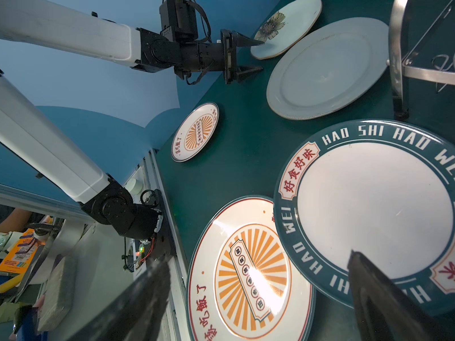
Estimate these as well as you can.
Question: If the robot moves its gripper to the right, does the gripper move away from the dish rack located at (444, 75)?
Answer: no

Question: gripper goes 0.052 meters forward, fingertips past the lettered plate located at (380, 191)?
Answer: no

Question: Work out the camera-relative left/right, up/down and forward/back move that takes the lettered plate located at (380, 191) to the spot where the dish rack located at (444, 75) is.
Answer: 0.023 meters right, 0.103 meters up, 0.050 meters back

